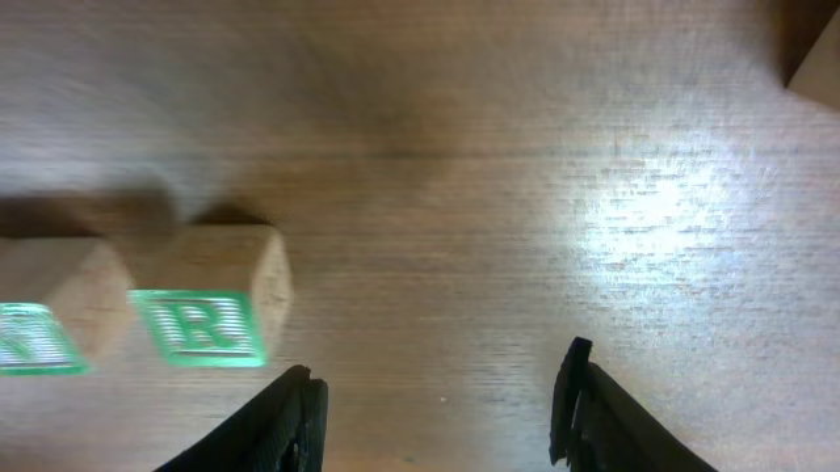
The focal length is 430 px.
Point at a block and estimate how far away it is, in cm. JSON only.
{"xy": [211, 299], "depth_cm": 10.5}
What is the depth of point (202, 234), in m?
0.125
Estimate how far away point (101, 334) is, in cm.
13.1
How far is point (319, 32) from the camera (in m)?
0.100
